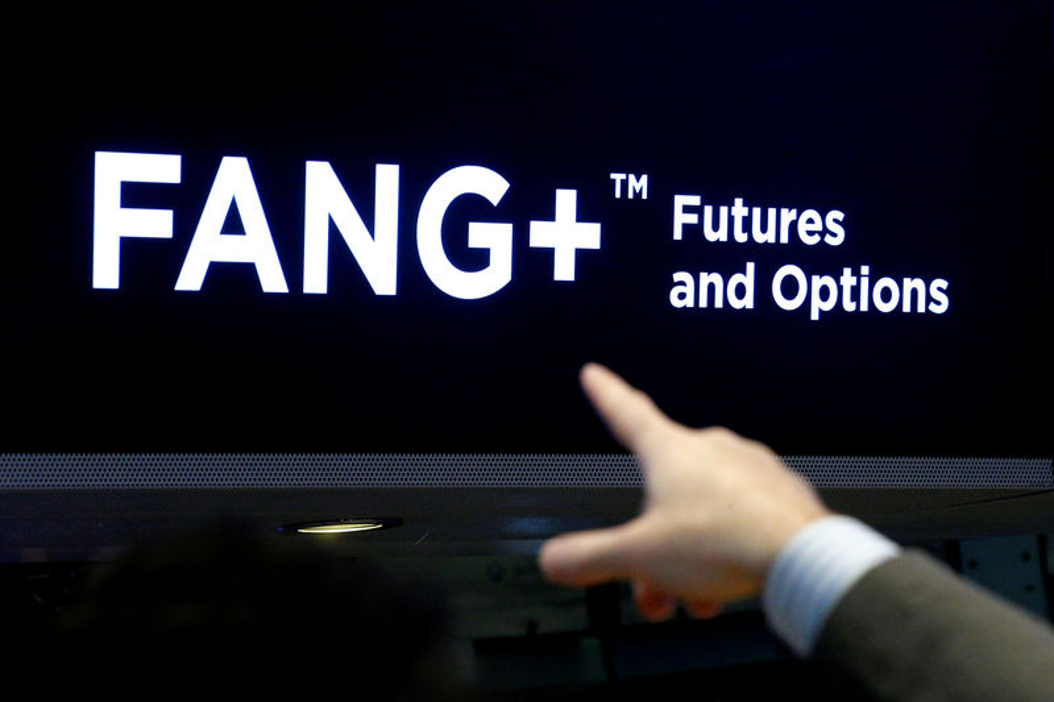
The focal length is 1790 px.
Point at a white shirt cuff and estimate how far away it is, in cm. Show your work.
Pixel: (818, 576)
Opposite edges: (774, 630), (863, 523)
Apparent size = √((863 − 774)² + (630 − 523)²) = 139 px
Actual size ≈ 7.5 cm
Distance from the camera = focal length × actual size ÷ apparent size = 1790 × 7.5 ÷ 139 = 96.6 cm
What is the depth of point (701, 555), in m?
1.000
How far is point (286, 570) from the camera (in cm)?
79.9
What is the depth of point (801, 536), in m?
0.975
